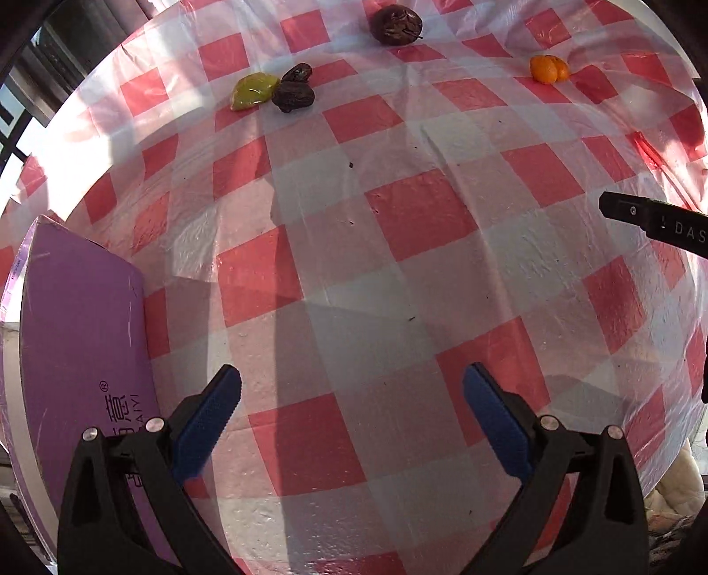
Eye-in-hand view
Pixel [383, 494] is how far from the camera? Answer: Roughly 4.6 in
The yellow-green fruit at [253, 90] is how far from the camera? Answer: Roughly 8.7 in
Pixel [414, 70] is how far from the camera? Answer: Roughly 8.5 in
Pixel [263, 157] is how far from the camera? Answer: Roughly 8.0 in
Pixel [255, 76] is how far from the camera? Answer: Roughly 8.6 in
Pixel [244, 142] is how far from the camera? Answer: Roughly 8.5 in
